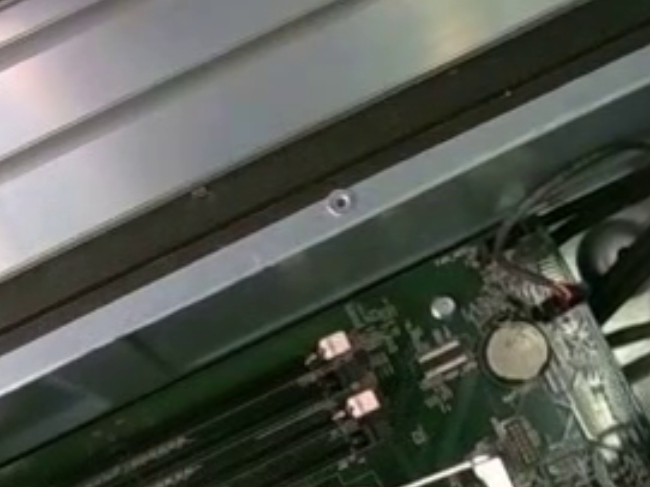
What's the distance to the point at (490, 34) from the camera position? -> about 35.2 centimetres
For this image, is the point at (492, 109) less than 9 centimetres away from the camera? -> nope
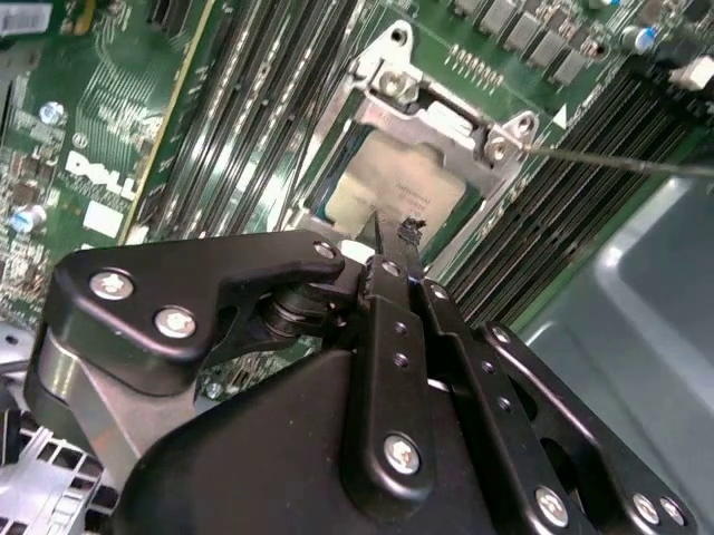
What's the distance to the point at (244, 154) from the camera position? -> about 16.2 centimetres
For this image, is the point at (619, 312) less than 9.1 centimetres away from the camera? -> nope
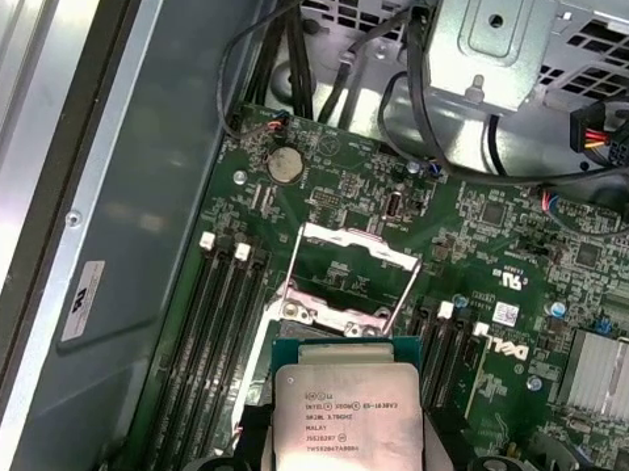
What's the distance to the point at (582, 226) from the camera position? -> about 29.6 centimetres
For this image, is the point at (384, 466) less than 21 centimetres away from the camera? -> yep
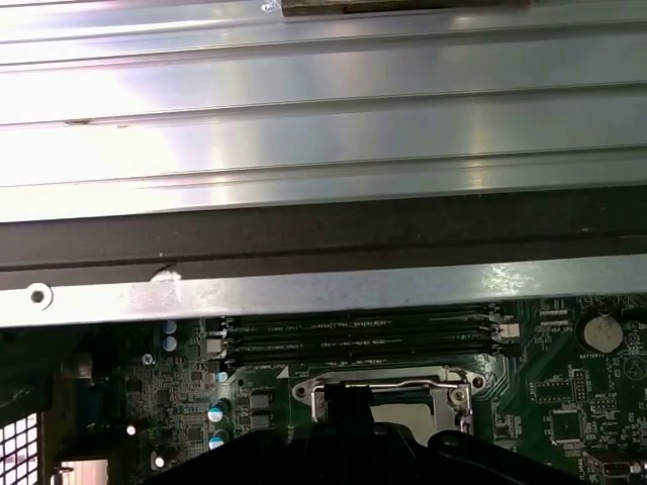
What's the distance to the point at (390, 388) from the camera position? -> about 20.9 centimetres
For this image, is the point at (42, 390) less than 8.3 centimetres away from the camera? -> nope
